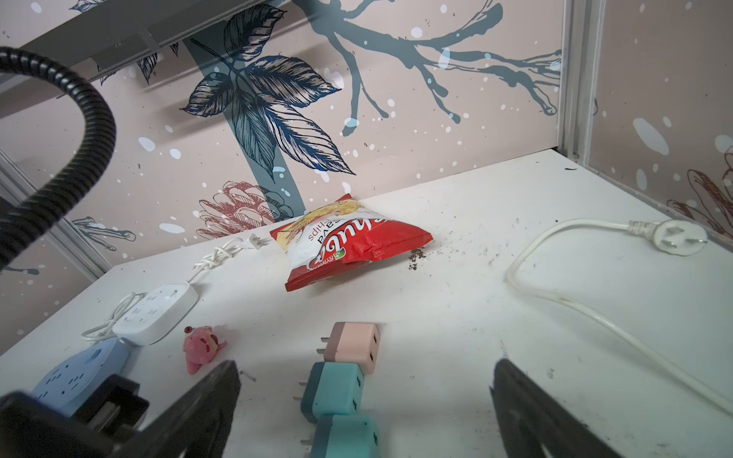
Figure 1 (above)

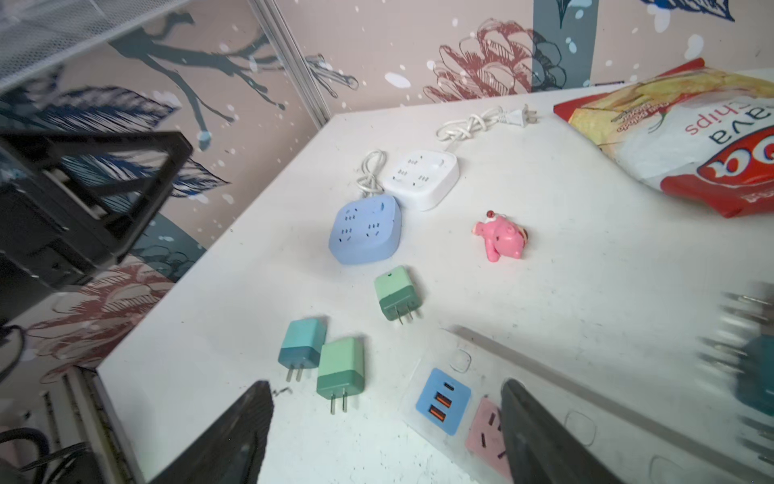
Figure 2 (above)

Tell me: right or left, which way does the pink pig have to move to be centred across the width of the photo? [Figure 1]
right

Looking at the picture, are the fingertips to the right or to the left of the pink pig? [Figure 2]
left

